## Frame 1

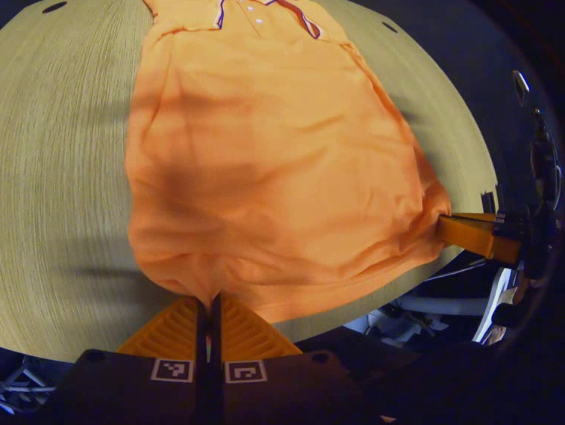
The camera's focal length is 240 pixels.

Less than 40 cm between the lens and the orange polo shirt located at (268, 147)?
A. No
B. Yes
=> B
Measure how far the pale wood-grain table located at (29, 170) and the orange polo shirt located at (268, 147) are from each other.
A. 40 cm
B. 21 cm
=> B
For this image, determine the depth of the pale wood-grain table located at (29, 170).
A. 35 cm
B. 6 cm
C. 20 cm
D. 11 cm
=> D
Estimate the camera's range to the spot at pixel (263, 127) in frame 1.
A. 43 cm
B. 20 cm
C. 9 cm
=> B
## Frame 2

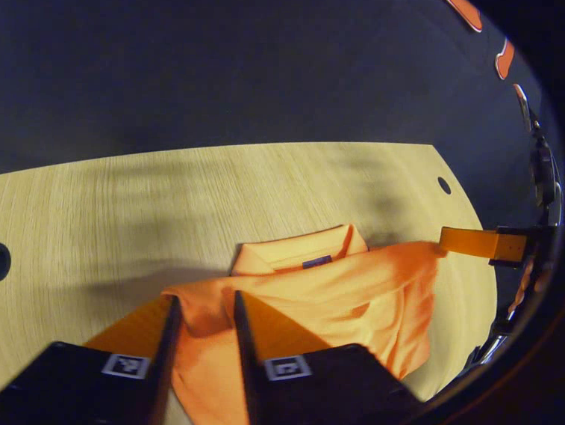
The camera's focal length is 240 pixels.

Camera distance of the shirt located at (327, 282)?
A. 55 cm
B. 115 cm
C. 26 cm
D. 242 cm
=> C
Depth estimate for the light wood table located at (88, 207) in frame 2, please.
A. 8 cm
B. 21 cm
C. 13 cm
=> B
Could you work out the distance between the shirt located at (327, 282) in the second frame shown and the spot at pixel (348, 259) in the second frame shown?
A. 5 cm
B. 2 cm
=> A
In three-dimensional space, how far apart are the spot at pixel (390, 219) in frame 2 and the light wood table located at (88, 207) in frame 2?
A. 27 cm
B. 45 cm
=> B
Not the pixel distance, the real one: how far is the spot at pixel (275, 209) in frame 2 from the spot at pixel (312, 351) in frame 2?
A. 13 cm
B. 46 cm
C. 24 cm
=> C
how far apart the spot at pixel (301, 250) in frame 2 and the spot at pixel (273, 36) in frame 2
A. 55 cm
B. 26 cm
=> B
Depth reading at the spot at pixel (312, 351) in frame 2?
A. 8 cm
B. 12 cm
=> A
